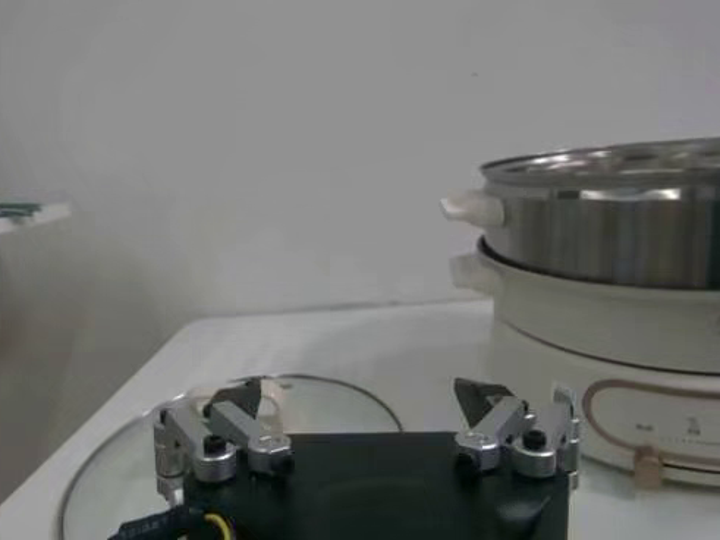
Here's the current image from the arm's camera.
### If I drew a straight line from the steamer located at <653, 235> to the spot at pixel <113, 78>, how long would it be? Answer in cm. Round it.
about 71 cm

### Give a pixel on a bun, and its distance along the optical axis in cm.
bun not visible

